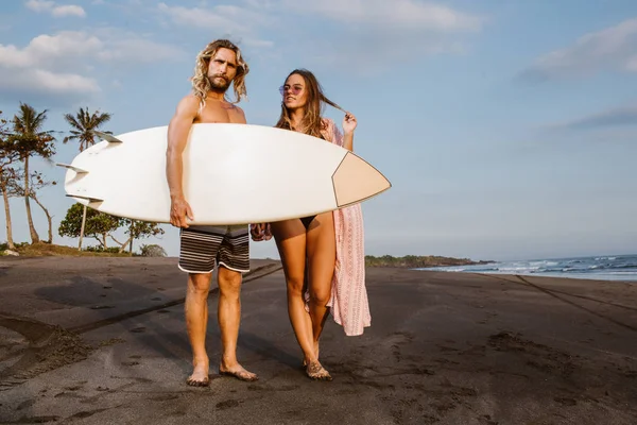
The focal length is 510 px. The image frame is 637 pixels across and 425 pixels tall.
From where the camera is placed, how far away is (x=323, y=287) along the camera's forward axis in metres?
2.79

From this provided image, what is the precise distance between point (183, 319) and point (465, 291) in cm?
361

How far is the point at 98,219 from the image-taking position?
90.8 ft

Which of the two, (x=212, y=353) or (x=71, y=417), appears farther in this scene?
(x=212, y=353)

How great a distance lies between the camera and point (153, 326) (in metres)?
4.11

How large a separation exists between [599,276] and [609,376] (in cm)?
1461

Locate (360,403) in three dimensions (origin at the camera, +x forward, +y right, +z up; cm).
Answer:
(226, 18, -84)

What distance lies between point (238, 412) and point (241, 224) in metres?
0.96

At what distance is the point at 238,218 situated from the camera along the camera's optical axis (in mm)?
2639

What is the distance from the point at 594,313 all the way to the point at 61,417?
476cm

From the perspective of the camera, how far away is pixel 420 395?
2381mm

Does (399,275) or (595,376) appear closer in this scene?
(595,376)

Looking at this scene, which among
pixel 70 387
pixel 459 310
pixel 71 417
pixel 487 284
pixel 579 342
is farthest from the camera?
pixel 487 284

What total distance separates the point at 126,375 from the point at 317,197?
54.3 inches

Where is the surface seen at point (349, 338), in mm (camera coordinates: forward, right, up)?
(3781, 231, -926)

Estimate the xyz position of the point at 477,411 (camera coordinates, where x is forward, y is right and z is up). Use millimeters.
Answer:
(2201, 680, -853)

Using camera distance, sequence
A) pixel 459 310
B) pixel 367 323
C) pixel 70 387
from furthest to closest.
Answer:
pixel 459 310 → pixel 367 323 → pixel 70 387

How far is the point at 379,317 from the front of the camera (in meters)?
4.64

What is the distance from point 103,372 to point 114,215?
2.85ft

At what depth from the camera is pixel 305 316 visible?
2.79 meters

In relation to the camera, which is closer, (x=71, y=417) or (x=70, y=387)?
(x=71, y=417)

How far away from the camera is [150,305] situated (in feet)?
16.8

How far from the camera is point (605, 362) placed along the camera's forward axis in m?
3.08
